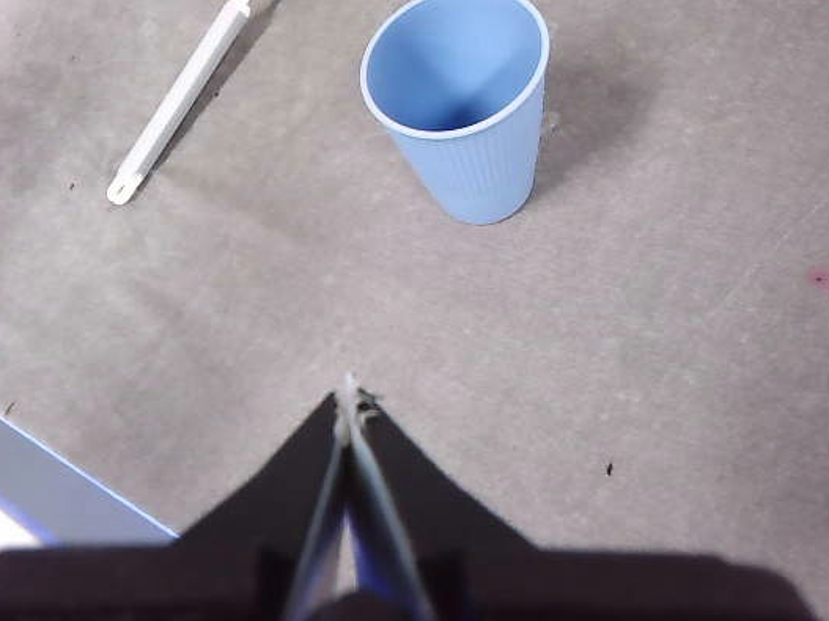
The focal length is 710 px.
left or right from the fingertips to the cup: right
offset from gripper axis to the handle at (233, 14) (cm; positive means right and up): -7.9, 6.1
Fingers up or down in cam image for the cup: up
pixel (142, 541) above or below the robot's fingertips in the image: below
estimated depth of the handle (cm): 49.2
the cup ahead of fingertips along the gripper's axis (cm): 26.6
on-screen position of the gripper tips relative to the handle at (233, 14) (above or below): below
